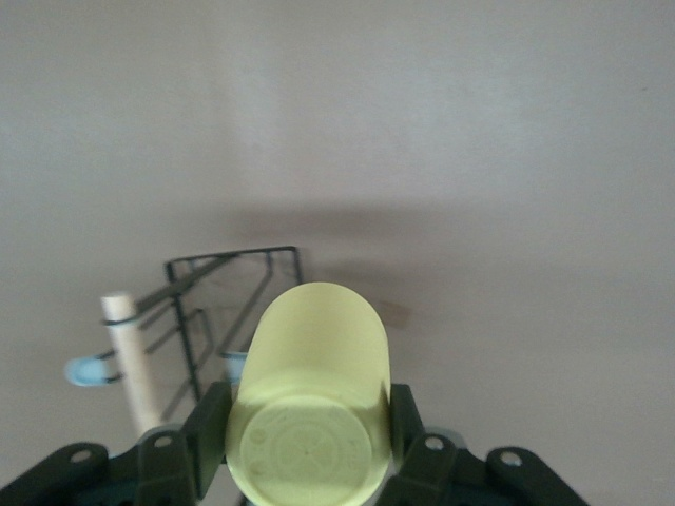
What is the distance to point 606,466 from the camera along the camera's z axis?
0.396 m

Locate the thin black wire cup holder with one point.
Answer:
[216,306]

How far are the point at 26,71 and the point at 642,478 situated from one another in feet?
2.320

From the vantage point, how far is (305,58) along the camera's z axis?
0.350 meters

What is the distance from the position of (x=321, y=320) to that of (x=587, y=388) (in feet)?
1.108

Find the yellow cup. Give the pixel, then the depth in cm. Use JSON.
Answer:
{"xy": [312, 406], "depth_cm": 13.1}

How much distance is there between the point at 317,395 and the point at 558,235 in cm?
30.7

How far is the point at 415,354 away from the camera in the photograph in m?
0.396

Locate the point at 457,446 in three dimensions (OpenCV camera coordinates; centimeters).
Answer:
(3.4, 5.6, 11.9)

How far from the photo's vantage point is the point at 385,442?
0.453 ft

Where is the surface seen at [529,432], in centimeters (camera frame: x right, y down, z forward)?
(18.7, 17.6, 39.9)

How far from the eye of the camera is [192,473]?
0.354 feet

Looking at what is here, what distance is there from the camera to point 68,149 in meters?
0.393

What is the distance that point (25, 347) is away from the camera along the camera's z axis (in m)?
0.449

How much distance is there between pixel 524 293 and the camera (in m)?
0.370

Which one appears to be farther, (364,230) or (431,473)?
(364,230)

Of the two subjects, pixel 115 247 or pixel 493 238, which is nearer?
pixel 493 238

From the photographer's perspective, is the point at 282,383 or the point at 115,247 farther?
the point at 115,247

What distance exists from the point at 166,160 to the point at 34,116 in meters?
0.138
